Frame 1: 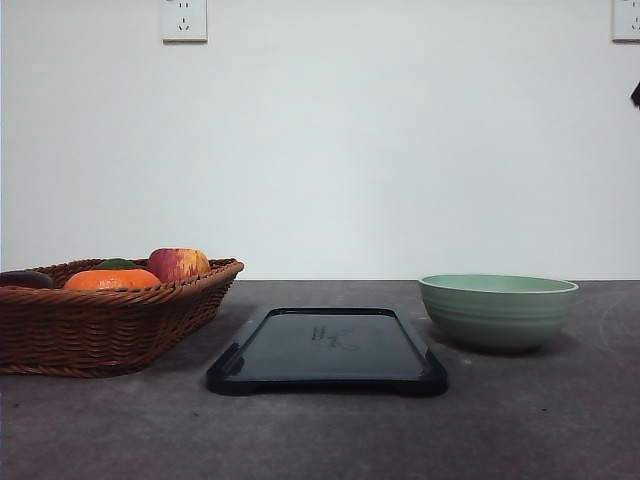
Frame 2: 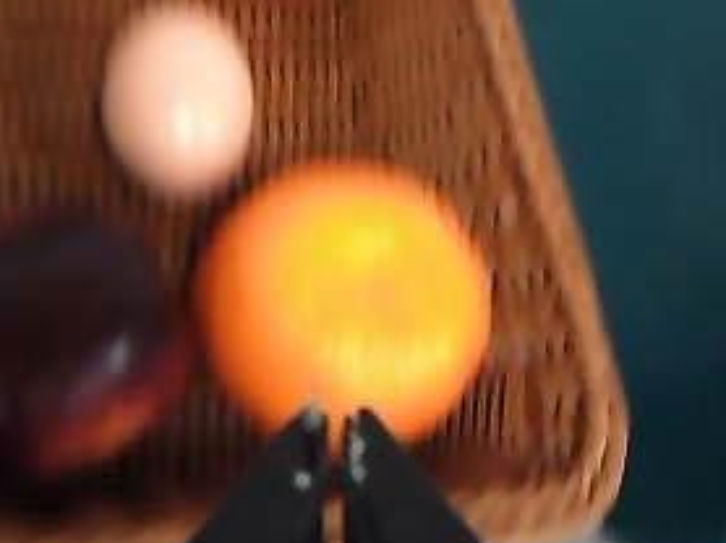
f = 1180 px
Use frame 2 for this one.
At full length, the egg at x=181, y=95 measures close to 2.3 inches.
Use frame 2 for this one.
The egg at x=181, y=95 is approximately 1.6 inches in width.
